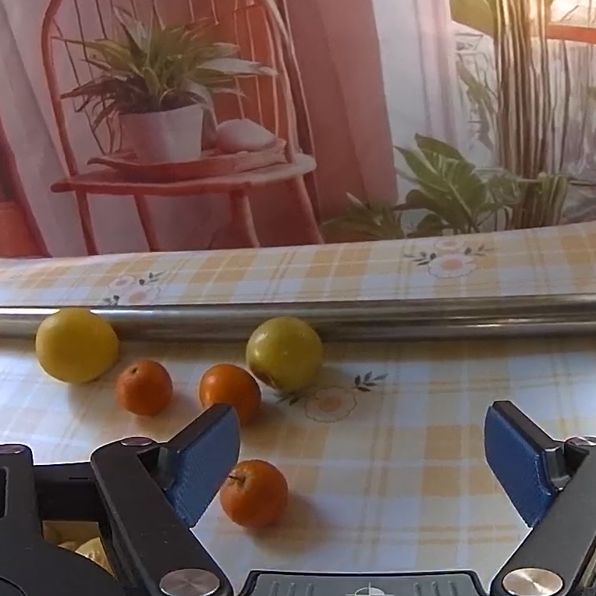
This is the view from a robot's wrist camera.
Suppose a sheet of paper hides the photo's right half. Would most of the yellow fruit at (75,345) be hidden? -> no
Starting at the yellow fruit at (75,345) in the picture, which direction, left or right, leads horizontally to the yellow-green fruit at (282,352)? -> right
